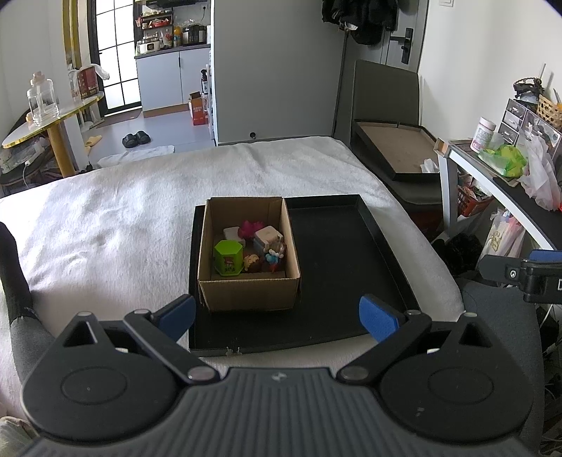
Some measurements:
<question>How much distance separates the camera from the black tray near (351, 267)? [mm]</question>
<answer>Roughly 486 mm</answer>
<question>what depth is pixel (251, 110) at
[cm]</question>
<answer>Roughly 159 cm</answer>
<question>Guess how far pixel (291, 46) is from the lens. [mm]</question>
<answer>Roughly 1339 mm</answer>
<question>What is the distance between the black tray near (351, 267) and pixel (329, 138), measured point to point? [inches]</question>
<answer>Roughly 23 in</answer>
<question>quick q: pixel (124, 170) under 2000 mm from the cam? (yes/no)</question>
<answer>Yes</answer>
